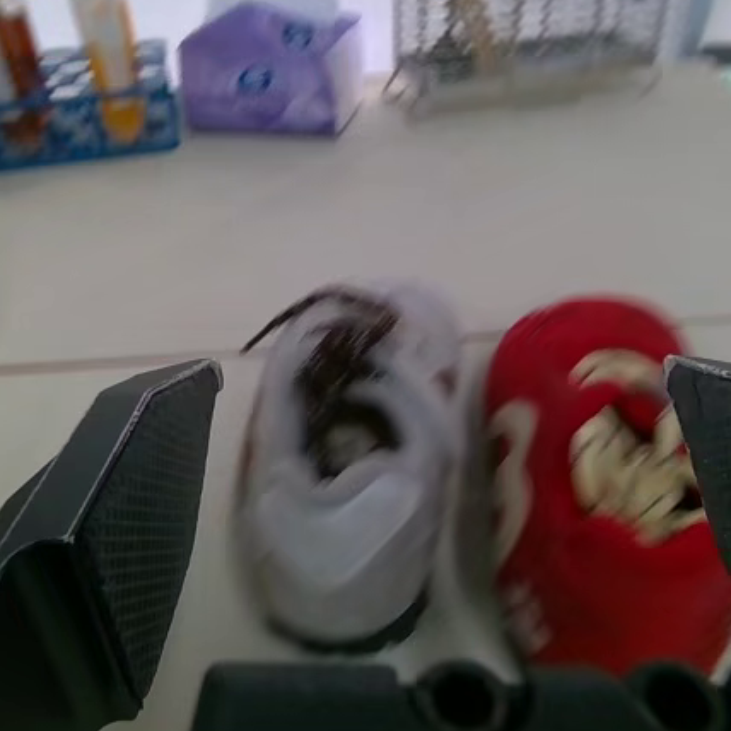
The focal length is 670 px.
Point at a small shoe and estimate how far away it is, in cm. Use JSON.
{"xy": [352, 443], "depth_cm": 17.6}
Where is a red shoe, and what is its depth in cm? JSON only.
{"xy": [614, 583], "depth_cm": 14.9}
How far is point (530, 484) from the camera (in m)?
0.168
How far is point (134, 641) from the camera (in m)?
0.069
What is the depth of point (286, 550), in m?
0.162
